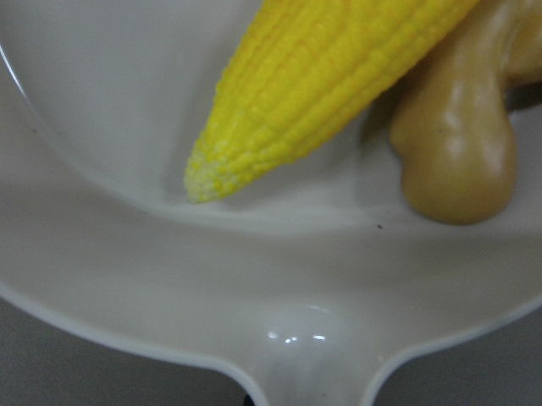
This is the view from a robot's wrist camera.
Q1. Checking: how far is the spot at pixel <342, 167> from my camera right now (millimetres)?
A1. About 154 millimetres.

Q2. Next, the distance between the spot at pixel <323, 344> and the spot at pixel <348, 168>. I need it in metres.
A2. They're about 0.070 metres apart.

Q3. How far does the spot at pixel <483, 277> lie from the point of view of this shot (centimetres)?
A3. 12.2 centimetres from the camera.

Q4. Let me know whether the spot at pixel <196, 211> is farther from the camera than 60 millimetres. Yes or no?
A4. Yes.

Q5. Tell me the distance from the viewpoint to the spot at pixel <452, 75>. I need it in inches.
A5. That's 4.8 inches.

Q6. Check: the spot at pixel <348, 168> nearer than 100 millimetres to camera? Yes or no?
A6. No.

